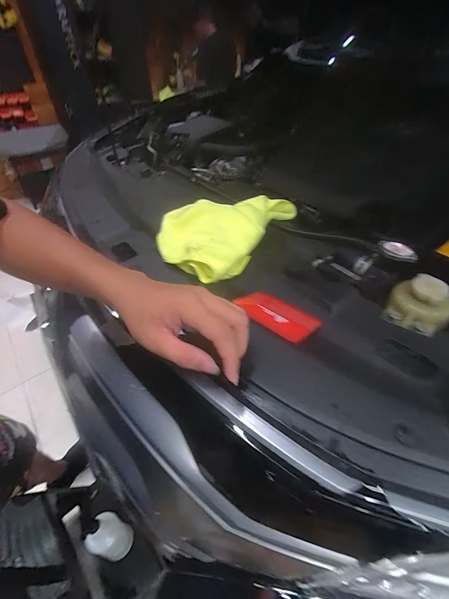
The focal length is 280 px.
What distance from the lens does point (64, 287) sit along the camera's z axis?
345 millimetres

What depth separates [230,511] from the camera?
27.7cm

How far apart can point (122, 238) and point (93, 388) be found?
27.2 cm

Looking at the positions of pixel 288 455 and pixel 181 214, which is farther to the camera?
pixel 181 214

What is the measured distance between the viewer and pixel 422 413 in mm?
254

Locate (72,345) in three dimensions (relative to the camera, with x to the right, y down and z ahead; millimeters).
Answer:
(-252, 75, 467)

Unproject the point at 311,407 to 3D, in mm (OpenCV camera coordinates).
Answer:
(83, 104, 272)

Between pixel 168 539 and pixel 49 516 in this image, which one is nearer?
pixel 168 539

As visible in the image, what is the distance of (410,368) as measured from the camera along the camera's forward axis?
0.30 m

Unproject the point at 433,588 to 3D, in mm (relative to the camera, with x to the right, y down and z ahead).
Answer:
(169, 234, 229)

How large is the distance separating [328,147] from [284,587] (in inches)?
33.42

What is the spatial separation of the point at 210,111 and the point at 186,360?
42.19 inches

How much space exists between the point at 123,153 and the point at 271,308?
769mm

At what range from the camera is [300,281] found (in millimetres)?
428

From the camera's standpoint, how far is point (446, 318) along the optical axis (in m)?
0.35

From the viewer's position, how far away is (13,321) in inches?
67.85

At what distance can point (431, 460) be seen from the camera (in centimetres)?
23.0

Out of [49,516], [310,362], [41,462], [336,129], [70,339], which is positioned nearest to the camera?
[310,362]

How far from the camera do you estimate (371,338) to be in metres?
0.35

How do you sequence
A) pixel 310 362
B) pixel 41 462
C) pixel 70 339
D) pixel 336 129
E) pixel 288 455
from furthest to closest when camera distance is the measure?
pixel 41 462 → pixel 336 129 → pixel 70 339 → pixel 310 362 → pixel 288 455

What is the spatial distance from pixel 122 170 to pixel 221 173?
11.36 inches

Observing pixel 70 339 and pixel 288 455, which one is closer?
pixel 288 455

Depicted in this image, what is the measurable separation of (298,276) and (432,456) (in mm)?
262
